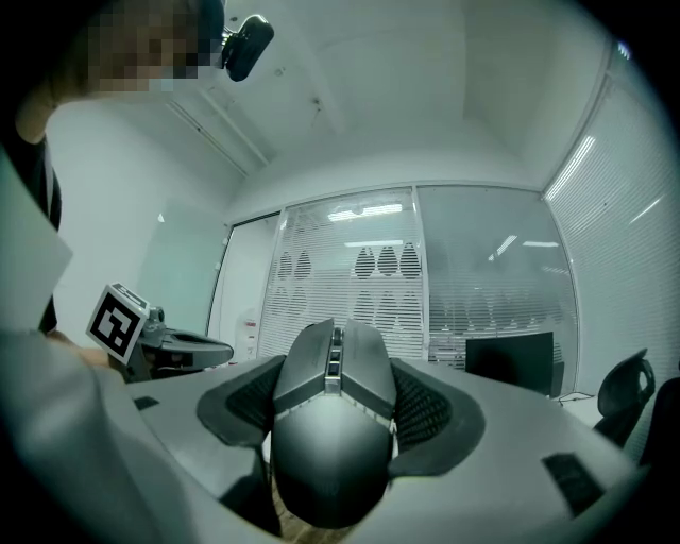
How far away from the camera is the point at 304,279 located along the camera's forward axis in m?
1.269

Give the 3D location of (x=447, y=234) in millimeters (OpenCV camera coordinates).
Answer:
(737, -278, 967)

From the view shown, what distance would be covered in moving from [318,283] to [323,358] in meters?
1.142

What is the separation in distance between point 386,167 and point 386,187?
0.277m

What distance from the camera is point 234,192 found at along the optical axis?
1941 millimetres

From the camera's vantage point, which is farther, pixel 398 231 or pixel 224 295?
pixel 224 295

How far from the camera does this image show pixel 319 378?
77 mm

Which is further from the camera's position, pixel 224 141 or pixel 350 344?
pixel 224 141

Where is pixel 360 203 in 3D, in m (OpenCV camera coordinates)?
(0.170, -0.602, 1.282)

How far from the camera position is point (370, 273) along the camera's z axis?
1108 mm

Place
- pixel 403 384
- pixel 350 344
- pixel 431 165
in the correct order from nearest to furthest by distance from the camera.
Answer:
pixel 403 384, pixel 350 344, pixel 431 165

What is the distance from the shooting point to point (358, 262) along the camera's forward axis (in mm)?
1159

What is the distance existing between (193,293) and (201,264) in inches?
13.43

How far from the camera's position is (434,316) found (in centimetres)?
86.7

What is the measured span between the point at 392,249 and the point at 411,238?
159 millimetres

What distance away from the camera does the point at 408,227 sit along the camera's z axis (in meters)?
1.096

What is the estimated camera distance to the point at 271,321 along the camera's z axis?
1240 mm

